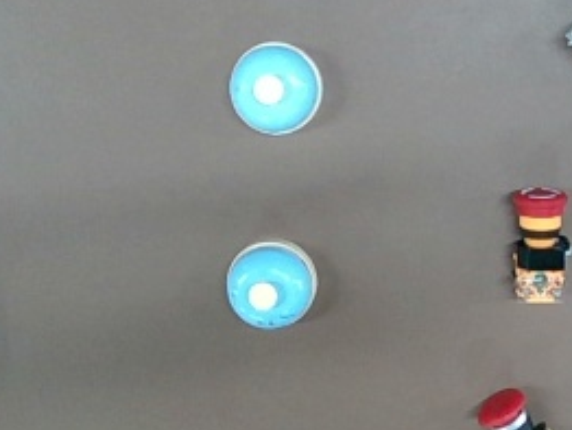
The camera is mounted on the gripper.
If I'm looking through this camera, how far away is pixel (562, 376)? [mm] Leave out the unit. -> 604
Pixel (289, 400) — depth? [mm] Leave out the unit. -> 648
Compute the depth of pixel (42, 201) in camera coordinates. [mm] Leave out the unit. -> 655
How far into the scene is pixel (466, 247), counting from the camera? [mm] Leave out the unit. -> 601
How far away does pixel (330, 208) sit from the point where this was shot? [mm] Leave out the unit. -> 616
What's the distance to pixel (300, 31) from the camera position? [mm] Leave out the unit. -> 598
